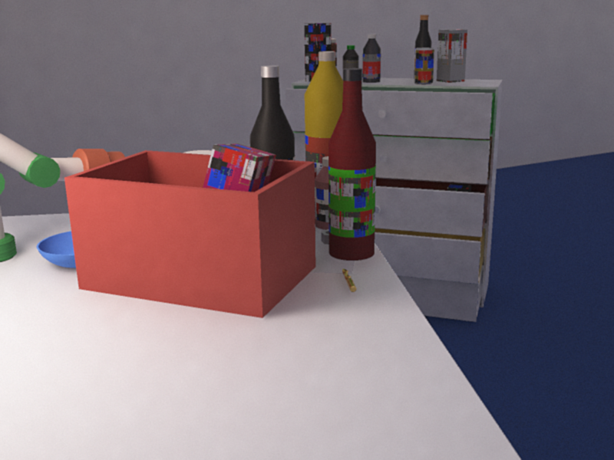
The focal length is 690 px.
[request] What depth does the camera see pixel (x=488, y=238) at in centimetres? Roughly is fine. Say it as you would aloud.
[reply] two hundred fifty-one centimetres
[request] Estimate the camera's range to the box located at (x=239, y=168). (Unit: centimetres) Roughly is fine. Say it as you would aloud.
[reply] ninety-three centimetres
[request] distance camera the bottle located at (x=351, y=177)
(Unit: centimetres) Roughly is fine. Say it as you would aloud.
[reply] one hundred seven centimetres
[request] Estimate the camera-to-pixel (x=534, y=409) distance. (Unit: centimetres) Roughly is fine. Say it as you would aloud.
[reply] one hundred ninety-one centimetres
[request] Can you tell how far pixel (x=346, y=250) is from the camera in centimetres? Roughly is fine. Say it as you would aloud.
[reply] one hundred eleven centimetres
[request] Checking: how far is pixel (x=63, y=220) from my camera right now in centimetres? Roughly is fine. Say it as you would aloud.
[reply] one hundred thirty-six centimetres
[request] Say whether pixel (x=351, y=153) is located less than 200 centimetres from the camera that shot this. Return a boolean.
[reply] true
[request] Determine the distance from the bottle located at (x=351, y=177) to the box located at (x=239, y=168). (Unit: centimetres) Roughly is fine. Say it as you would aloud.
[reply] twenty-one centimetres
